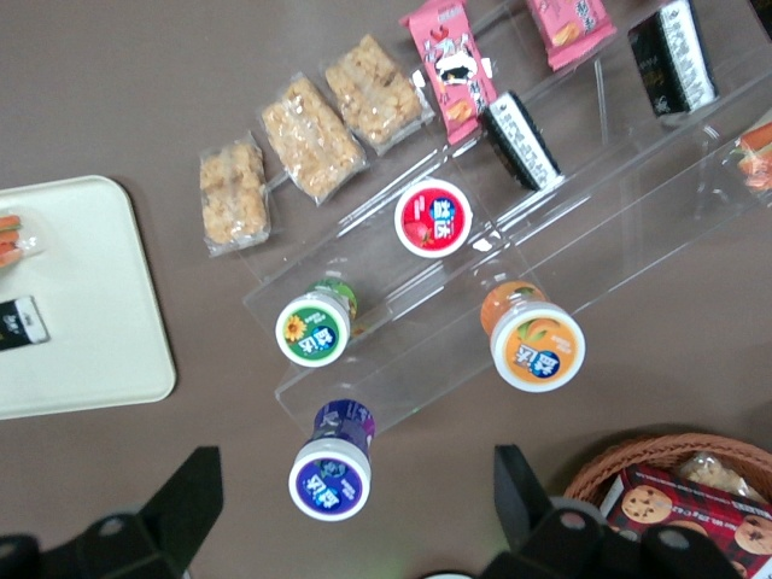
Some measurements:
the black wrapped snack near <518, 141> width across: 31 millimeters
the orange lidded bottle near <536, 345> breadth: 53 millimeters
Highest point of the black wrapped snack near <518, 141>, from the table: 144 millimeters
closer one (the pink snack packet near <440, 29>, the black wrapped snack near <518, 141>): The black wrapped snack
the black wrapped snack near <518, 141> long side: 74 millimeters
